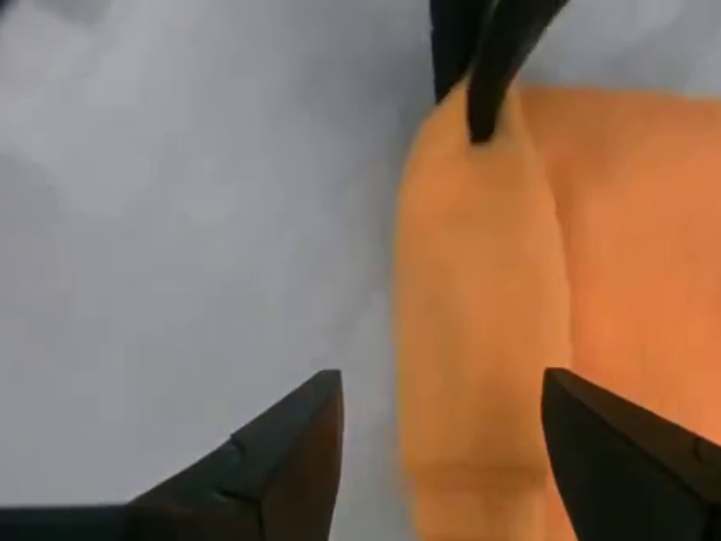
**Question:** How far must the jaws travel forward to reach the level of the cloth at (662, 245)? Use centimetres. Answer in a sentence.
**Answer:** In the gripper's forward direction, the gap from the tips to the cloth at (662, 245) measures 8.0 cm.

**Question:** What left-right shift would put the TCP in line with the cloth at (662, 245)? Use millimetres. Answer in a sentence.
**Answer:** The side-to-side move that centers the gripper on the cloth at (662, 245) is 81 mm right.

